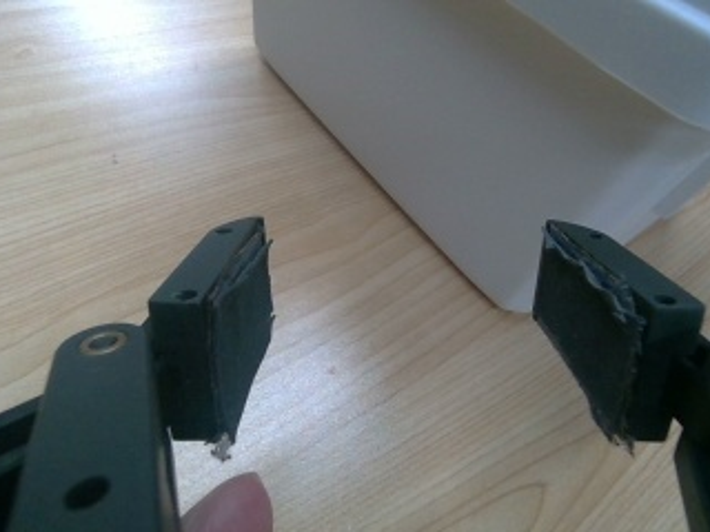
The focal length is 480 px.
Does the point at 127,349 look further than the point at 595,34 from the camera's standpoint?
No

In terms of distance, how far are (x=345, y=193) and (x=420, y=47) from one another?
0.258ft

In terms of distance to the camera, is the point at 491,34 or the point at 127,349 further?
the point at 491,34

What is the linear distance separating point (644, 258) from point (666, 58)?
0.157 meters

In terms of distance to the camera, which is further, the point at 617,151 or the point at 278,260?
the point at 278,260

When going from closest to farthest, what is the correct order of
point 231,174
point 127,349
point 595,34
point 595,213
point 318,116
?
1. point 127,349
2. point 595,34
3. point 595,213
4. point 231,174
5. point 318,116

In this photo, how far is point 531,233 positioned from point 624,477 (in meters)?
0.097

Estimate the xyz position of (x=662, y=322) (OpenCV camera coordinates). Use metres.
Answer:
(0.048, 0.009, 0.072)

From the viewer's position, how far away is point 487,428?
0.175 metres

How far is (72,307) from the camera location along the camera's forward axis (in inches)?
7.00

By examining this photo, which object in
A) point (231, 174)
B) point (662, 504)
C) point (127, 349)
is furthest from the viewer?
point (231, 174)

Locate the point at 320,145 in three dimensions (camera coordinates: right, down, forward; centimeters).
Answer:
(-1.7, -6.2, 24.8)

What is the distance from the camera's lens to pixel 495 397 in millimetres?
183

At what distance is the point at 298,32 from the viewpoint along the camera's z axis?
0.231 metres

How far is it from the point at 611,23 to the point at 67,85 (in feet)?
0.802

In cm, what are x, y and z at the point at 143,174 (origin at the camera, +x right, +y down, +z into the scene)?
(-9.5, -4.1, 21.8)

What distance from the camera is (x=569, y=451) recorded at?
0.175 m

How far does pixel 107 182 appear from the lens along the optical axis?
212 mm

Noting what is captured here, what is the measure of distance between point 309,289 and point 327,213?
42 millimetres

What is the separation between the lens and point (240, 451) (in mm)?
159

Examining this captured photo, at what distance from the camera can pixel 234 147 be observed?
23.7cm

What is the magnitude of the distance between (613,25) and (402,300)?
123 millimetres

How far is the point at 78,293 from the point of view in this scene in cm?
18.1
